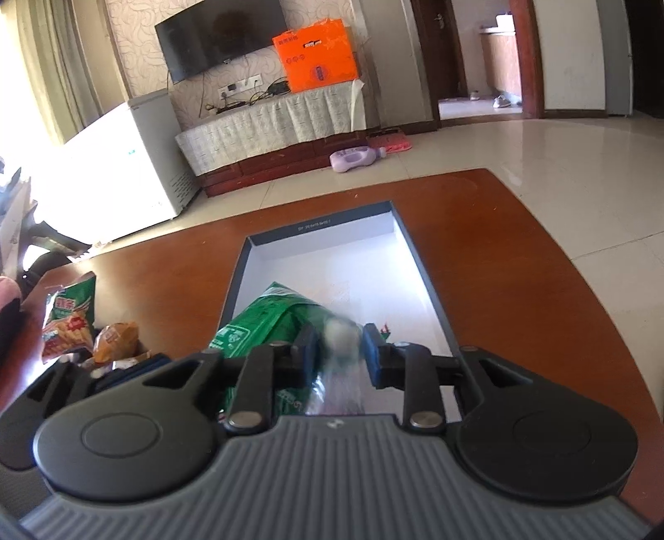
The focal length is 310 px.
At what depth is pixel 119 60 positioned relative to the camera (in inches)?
64.77

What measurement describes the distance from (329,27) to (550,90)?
1895 mm

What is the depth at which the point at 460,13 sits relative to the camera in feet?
7.99

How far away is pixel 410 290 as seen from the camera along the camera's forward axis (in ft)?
0.88

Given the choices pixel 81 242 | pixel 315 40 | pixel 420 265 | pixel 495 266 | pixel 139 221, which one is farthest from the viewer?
pixel 139 221

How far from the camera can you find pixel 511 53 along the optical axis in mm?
2136

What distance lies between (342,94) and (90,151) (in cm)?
173.2

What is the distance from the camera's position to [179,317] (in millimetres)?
322

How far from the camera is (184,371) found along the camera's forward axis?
7.1 centimetres

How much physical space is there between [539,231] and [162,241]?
1.945ft

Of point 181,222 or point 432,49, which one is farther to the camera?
point 432,49

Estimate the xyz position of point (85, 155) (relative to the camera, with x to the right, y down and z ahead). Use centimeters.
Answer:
(-175.7, -68.3, 149.5)

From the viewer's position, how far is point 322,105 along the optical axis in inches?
64.72

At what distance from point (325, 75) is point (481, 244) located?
64.22 inches

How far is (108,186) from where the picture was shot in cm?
166.4

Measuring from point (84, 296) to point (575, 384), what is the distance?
0.57 metres

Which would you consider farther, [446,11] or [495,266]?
[446,11]

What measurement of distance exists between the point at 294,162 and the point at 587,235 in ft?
5.51

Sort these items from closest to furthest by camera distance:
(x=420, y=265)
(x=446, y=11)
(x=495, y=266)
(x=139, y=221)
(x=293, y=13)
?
(x=420, y=265) → (x=495, y=266) → (x=293, y=13) → (x=139, y=221) → (x=446, y=11)

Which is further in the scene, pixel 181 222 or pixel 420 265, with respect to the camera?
pixel 181 222

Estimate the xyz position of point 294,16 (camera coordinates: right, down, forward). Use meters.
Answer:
(-0.308, -1.652, 1.639)

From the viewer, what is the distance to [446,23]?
2530 mm

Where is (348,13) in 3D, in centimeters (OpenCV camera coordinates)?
(6.9, -166.0, 163.5)
